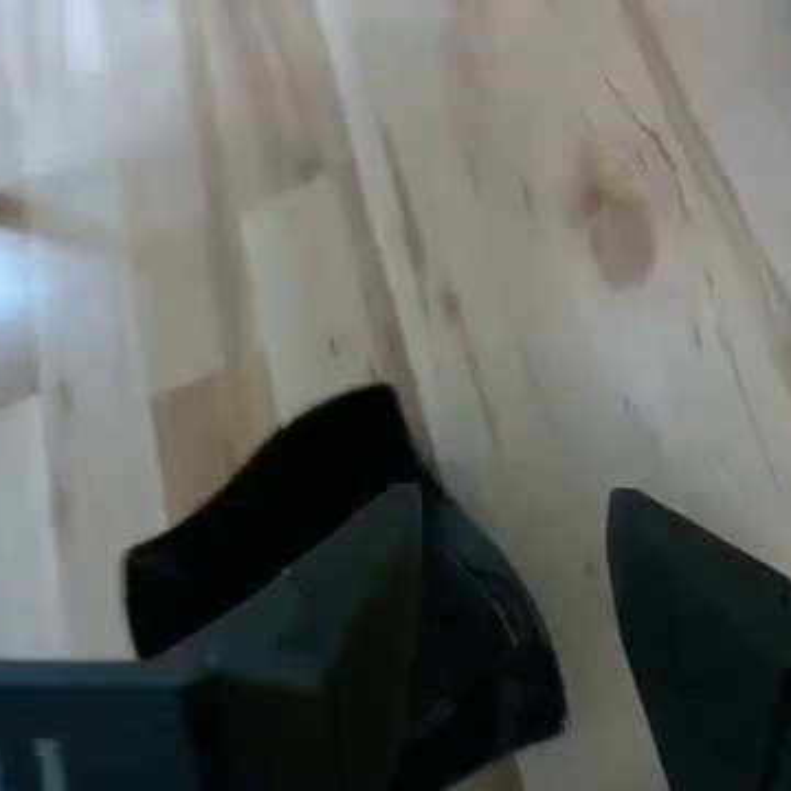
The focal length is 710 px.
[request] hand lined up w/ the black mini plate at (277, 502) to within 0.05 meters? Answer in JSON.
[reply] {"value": false}
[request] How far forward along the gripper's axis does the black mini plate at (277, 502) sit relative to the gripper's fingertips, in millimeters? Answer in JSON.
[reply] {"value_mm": 74}
